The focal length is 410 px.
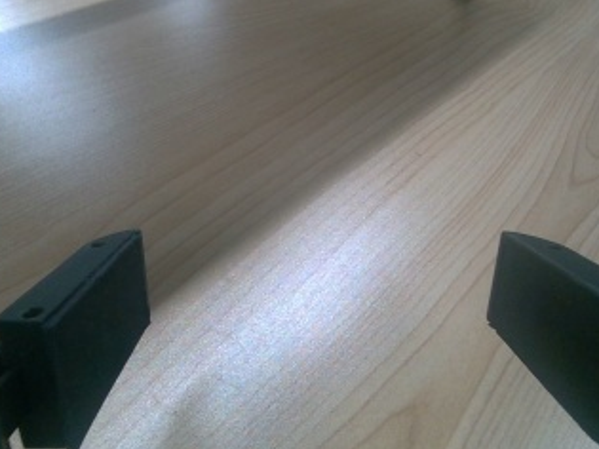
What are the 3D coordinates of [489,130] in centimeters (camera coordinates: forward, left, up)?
(22.1, -10.0, 5.0)

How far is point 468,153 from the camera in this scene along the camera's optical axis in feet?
0.683

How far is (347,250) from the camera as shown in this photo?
16.6cm

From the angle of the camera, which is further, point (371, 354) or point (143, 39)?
point (143, 39)

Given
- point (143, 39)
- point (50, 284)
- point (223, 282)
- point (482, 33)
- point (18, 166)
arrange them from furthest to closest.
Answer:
point (482, 33) → point (143, 39) → point (18, 166) → point (223, 282) → point (50, 284)

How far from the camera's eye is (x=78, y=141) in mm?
191

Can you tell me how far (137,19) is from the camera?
0.873 ft

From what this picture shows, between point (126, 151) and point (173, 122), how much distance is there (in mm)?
29

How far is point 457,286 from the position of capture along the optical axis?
160 millimetres

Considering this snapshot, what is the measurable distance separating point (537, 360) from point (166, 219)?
13.6 centimetres

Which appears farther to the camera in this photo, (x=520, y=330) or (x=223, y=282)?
(x=223, y=282)

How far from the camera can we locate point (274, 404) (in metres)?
0.127

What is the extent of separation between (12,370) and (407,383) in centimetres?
11.2

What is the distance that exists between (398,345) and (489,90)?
0.175 metres

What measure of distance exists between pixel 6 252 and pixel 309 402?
12.5 centimetres

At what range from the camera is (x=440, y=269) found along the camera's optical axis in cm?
16.4

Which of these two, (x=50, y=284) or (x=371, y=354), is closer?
(x=50, y=284)

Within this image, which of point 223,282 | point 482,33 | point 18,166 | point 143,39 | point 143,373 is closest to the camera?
point 143,373

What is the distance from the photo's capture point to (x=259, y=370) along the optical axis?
0.133 m

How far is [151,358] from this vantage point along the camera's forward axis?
133mm

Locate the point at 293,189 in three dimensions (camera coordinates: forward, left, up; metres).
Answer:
(0.184, 0.003, 0.016)

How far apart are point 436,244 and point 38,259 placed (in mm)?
155

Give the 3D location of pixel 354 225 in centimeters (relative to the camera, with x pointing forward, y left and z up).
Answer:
(17.4, -2.3, 0.0)
